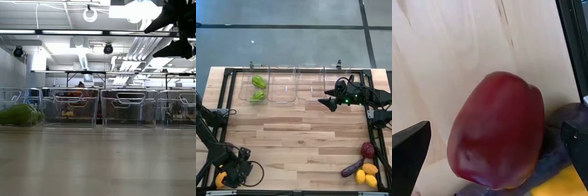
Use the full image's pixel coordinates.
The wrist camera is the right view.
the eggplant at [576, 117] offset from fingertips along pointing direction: 4 cm.
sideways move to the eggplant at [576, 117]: 7 cm to the right.
